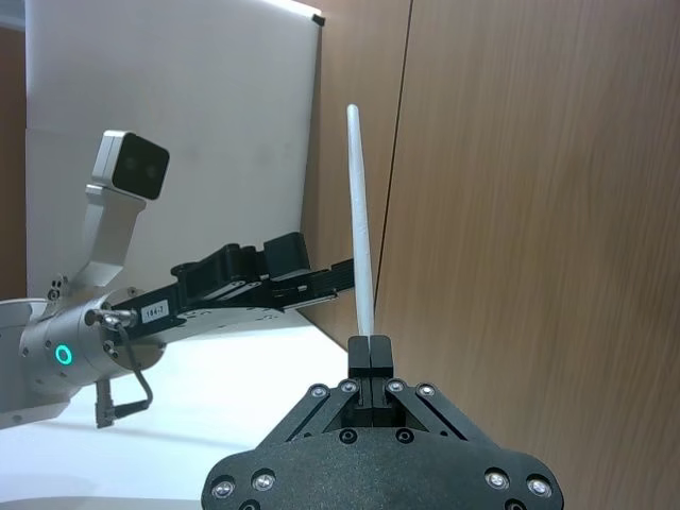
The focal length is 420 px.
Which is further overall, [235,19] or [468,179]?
[235,19]

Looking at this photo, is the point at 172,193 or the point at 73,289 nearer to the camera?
the point at 73,289

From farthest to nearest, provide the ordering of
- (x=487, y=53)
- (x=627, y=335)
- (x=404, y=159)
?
(x=404, y=159), (x=487, y=53), (x=627, y=335)

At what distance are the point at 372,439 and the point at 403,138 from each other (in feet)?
1.783

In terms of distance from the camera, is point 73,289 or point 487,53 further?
point 487,53

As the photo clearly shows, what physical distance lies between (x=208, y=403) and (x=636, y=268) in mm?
483

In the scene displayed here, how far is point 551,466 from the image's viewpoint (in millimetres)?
399

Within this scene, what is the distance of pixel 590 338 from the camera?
14.40 inches

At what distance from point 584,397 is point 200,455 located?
37.7 centimetres

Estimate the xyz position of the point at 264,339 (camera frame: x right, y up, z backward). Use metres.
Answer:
(-0.137, -0.154, -0.755)

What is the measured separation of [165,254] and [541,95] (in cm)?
68.4

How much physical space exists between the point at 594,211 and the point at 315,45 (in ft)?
2.201

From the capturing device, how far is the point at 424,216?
1.848 ft

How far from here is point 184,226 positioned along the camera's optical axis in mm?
810

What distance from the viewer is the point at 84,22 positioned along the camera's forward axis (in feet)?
2.205

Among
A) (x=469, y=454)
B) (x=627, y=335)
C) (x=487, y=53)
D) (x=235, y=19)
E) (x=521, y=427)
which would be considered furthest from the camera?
(x=235, y=19)

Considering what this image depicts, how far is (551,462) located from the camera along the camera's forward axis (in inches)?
15.70

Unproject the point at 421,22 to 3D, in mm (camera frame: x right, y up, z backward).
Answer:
(111, 317, -569)

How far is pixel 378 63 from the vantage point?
65.8 cm

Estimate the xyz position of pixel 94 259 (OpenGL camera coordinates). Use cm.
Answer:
(-17.2, -0.4, -29.0)

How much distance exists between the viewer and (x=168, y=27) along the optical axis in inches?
28.47

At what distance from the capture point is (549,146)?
0.403 meters

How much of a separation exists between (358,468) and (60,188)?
79.0cm
